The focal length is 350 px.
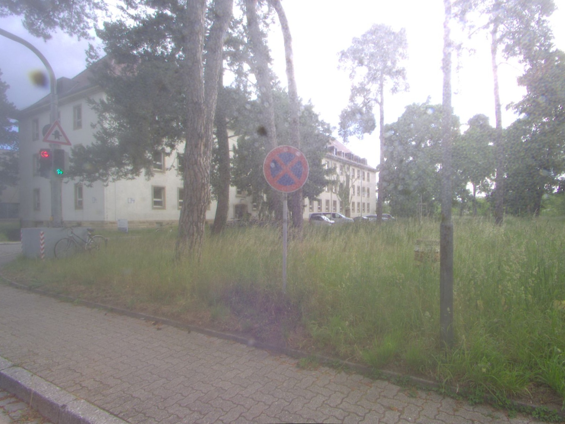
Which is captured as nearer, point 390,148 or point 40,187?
point 40,187

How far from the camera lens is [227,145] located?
18181 mm

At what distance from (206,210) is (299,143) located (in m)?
6.48

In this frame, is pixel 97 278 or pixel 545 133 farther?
pixel 545 133

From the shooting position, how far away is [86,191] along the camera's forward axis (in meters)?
32.2

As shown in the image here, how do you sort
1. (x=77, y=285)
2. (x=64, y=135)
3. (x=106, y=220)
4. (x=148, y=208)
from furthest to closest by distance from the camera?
(x=148, y=208) > (x=106, y=220) > (x=64, y=135) > (x=77, y=285)

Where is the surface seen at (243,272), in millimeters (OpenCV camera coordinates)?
(-573, 863, 5158)

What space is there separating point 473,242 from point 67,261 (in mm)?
9190

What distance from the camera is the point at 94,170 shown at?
1735 cm

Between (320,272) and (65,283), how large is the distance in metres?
4.99

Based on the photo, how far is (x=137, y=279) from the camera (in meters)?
6.15

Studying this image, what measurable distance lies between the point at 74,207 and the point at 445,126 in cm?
3683

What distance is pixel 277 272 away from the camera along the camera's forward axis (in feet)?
18.9

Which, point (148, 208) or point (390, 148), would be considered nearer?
point (148, 208)

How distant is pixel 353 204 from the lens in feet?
242

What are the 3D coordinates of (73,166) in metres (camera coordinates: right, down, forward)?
(-9.67, -2.04, 16.74)

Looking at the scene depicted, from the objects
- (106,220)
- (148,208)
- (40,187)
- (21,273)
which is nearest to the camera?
(21,273)

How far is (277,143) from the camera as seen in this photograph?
11159 millimetres

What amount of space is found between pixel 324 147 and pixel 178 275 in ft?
84.6

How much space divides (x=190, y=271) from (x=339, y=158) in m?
63.3

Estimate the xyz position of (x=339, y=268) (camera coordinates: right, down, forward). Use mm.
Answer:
(781, 741, 4676)

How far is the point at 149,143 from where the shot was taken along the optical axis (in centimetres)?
948

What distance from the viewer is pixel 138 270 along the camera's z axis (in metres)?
6.60
